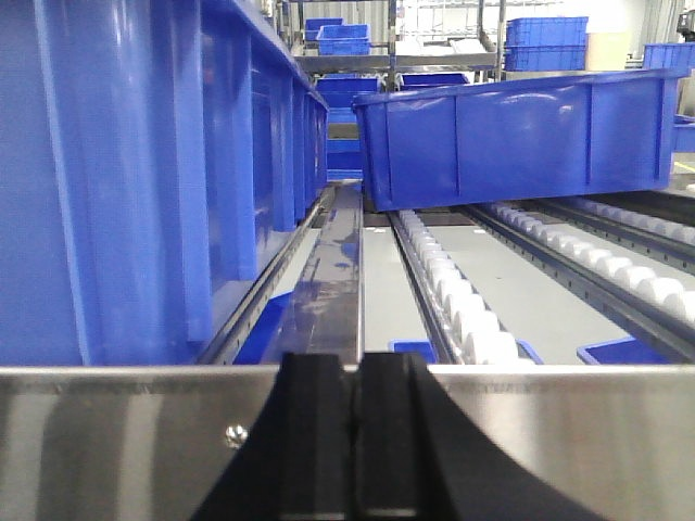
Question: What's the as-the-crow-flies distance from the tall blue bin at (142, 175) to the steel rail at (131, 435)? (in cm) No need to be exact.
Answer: ~9 centimetres.

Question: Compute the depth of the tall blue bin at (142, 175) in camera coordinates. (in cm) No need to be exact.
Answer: ~19 centimetres.

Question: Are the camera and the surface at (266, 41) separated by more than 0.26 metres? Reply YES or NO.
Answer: YES.

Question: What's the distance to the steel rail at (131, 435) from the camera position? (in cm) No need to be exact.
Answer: ~18 centimetres.

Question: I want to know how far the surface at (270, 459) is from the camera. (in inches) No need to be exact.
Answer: ~3 inches.

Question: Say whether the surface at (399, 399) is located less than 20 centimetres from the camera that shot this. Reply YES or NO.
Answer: YES.

